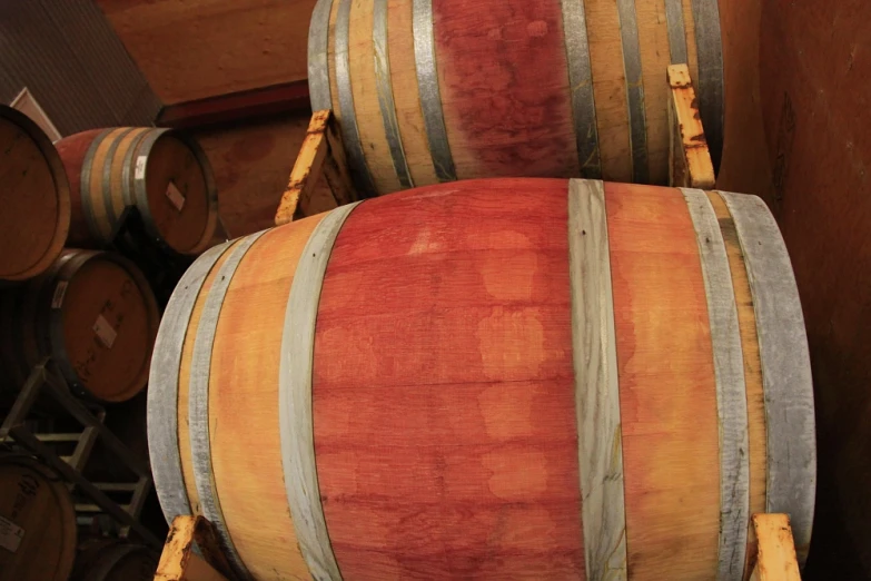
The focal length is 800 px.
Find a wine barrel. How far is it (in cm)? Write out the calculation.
Position in the image: (140, 186)
Edges: (63, 164), (217, 208)
Span in the image = sqrt((217 - 63)**2 + (208 - 164)**2) = 160 px
Actual span ~ 75.0 cm
Depth = focal length * actual span / span in the image = 800 * 75.0 / 160 = 375.0 cm
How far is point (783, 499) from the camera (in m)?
1.796
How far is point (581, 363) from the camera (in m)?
1.825
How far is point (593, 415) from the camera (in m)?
1.811
